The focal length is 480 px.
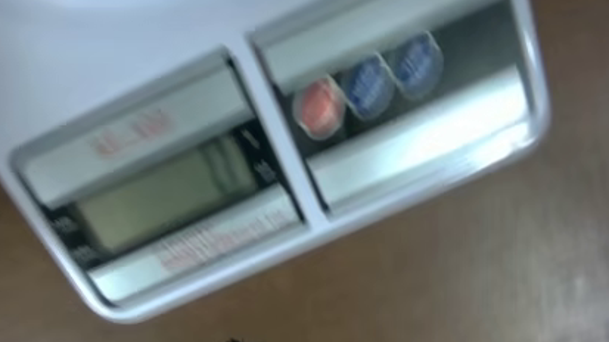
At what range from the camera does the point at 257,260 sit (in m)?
0.15

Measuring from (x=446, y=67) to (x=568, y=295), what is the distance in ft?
0.33

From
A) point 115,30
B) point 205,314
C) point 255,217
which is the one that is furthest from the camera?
point 205,314

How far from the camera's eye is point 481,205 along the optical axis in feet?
0.55

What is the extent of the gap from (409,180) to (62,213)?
0.335ft

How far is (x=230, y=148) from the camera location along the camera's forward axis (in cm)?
13.5

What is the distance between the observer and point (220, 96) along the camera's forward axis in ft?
0.43

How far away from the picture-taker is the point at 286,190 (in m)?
0.14

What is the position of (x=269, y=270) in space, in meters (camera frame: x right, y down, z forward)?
(-0.012, 0.034, 0.163)

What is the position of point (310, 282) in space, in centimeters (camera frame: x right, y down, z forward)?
(0.2, 3.9, 16.5)

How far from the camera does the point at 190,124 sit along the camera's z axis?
5.18 inches

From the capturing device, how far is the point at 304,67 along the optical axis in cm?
13.3

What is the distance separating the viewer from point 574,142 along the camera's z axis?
0.552ft

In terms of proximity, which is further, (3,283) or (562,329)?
(562,329)

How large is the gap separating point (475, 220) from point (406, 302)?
0.04 meters

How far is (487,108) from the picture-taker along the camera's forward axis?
0.475 ft

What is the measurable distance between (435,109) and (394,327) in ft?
0.26

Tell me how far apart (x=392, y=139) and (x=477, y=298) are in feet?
0.24

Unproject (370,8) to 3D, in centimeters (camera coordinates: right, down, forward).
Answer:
(1.7, -4.3, 13.2)

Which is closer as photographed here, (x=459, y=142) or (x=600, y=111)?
(x=459, y=142)

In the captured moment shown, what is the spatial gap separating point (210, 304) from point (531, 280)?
114mm

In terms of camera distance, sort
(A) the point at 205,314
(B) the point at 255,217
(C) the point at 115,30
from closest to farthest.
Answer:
(C) the point at 115,30, (B) the point at 255,217, (A) the point at 205,314

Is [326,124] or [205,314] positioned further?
[205,314]
